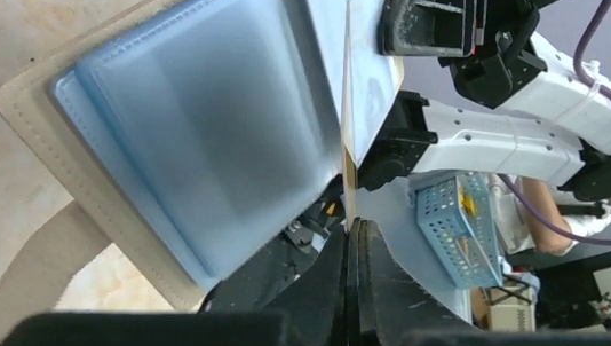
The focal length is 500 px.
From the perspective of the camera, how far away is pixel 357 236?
134 mm

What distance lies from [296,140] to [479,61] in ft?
0.773

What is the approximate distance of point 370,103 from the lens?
0.214 meters

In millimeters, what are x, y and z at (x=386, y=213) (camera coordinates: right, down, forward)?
(126, 63, 760)

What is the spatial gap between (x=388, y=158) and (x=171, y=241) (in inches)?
12.98

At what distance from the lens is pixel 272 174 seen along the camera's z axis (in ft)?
0.603

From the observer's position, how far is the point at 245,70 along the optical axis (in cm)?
15.5

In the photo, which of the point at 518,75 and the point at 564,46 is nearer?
the point at 518,75

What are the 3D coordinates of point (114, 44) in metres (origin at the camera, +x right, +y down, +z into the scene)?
(-0.046, -0.032, 0.126)

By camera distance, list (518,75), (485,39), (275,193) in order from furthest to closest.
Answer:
(518,75)
(485,39)
(275,193)

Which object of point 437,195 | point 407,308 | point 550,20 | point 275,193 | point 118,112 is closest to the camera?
point 407,308

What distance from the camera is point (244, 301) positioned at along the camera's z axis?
41.3cm

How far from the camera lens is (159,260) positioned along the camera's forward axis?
6.32 inches

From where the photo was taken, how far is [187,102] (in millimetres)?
145

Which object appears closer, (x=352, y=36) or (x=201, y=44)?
(x=201, y=44)

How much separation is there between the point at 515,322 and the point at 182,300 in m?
3.001

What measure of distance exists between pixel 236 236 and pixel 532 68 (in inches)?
12.19

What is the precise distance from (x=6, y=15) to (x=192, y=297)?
247 mm

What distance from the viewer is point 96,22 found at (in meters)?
0.382

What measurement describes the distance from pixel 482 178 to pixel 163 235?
1034mm

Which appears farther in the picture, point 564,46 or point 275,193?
point 564,46

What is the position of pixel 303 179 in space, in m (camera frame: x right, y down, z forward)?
(0.000, 0.002, 0.198)

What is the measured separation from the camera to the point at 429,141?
0.466 metres
